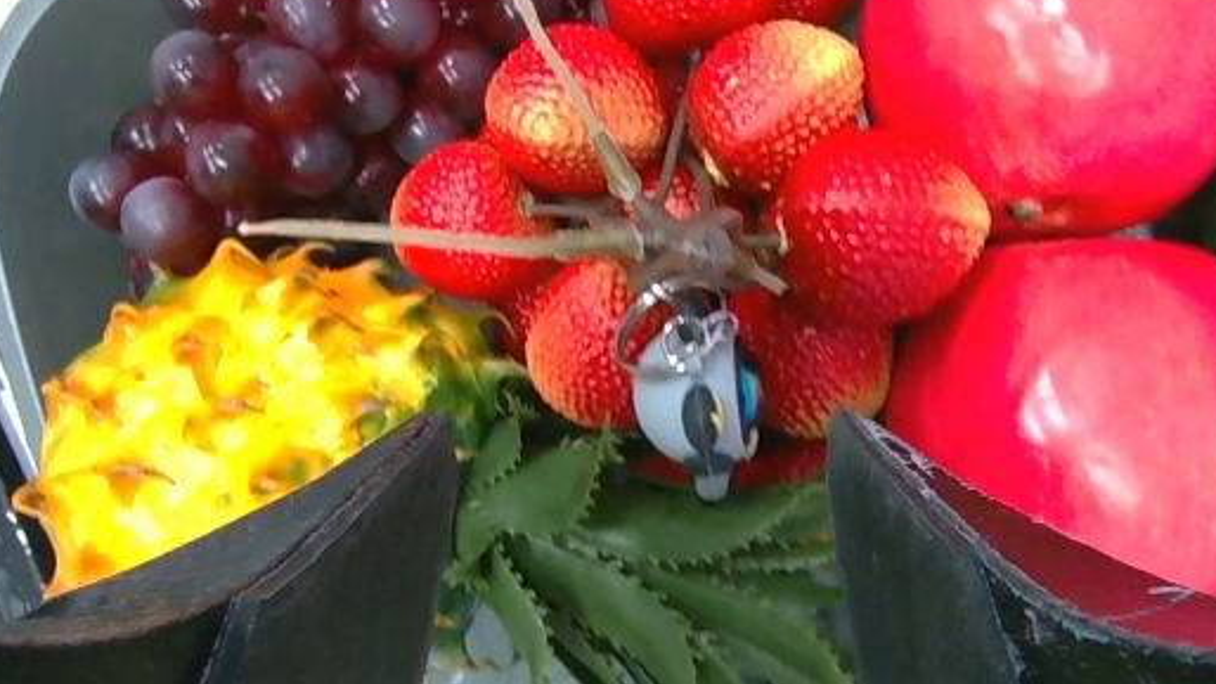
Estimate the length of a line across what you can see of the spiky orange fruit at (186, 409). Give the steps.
True size ~ 8.9 cm
Opposite edges: (20, 509), (387, 289)
Size in pixels = sqrt((387 - 20)**2 + (509 - 289)**2) = 428 px
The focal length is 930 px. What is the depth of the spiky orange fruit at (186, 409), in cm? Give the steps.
Distance = focal length * true size / size in pixels = 930 * 8.9 / 428 = 19.3 cm
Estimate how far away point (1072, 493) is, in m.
0.162
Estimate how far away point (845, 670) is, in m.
0.161
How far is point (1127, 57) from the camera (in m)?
0.162
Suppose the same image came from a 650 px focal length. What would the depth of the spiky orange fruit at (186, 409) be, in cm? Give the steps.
Distance = focal length * true size / size in pixels = 650 * 8.9 / 428 = 13.5 cm
